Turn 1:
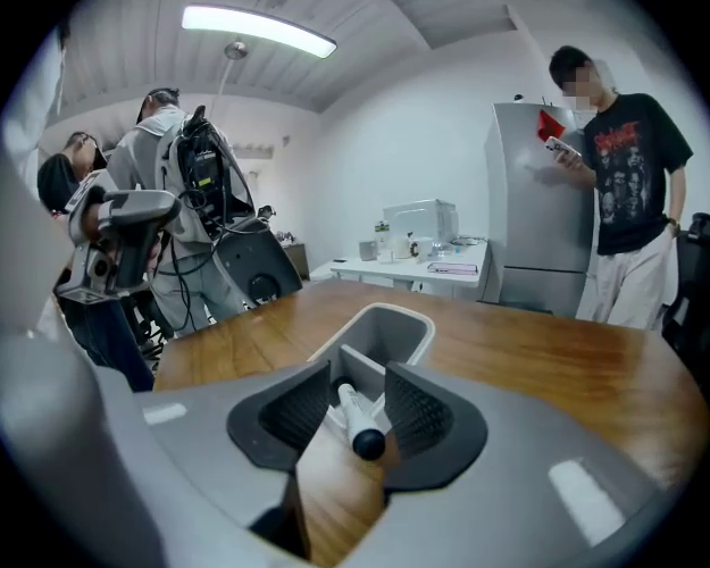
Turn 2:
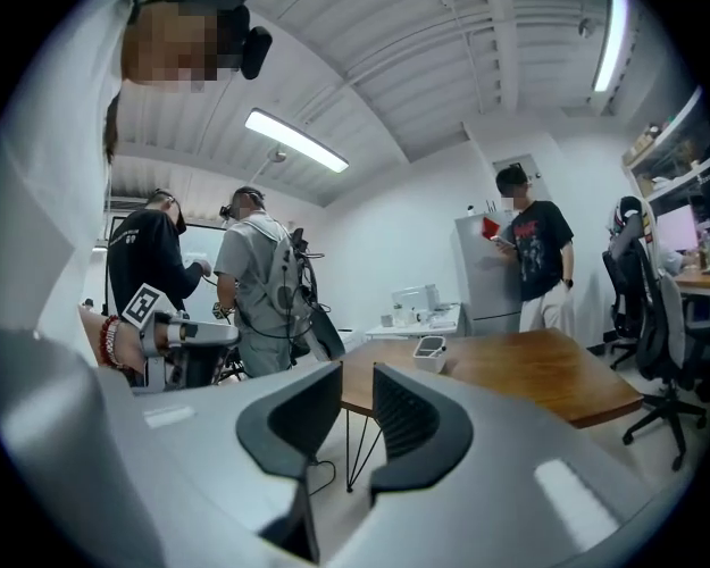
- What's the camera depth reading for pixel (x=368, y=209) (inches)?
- The depth is 98.5 inches.
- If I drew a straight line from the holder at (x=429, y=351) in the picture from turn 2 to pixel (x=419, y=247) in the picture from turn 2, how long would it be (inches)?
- My estimate is 67.5 inches.
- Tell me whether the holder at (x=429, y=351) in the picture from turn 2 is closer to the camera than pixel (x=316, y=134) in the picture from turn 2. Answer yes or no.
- Yes.
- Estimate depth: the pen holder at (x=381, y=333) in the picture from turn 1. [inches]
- Approximately 8.5 inches.
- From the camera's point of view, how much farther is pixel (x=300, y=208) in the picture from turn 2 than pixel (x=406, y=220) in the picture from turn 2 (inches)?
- Just about 48.8 inches.
